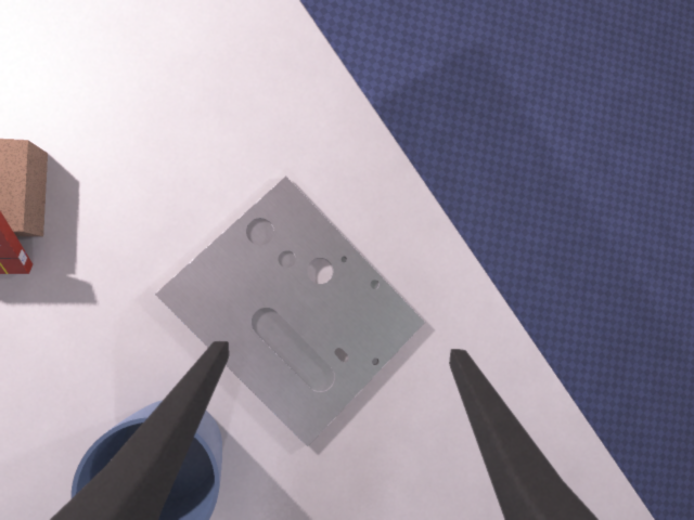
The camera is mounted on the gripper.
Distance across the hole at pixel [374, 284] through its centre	1.0 cm
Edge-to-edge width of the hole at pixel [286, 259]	1.7 cm
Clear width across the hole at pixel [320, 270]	2.6 cm
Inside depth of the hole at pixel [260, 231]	0.4 cm
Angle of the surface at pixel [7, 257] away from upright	34°
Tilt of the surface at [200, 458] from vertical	90°
